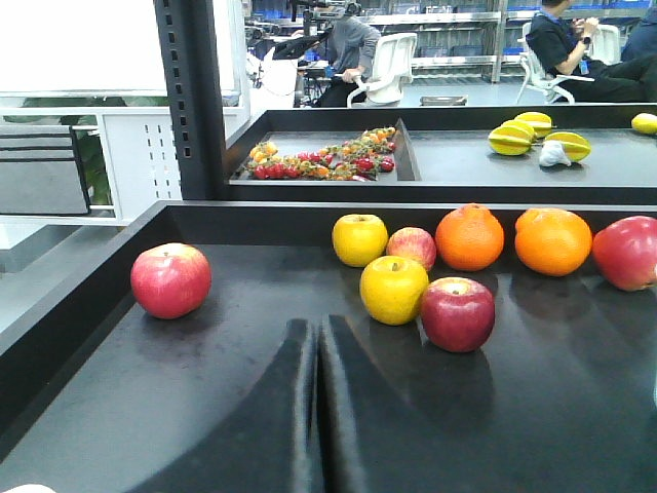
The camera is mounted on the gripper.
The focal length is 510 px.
Operator: How far away does the spot at (601, 162) sit from the point where this was shot, in centimeters? A rough figure will do. Number only.
Robot: 121
Operator: how far away is the spot at (272, 252) from the camera in this shot
(in centimeters) A rough figure will do. Number only.
Robot: 83
Operator: Does the spot at (543, 136) lie beyond 80 centimeters of the camera? True or false?
Robot: true
Operator: What distance separates the spot at (203, 59) from the camera, in centimeters? A rough figure will do. Number only.
Robot: 80
Operator: Guess how far the spot at (535, 179) is from the lens. (in centimeters) A rough figure will do. Number only.
Robot: 111
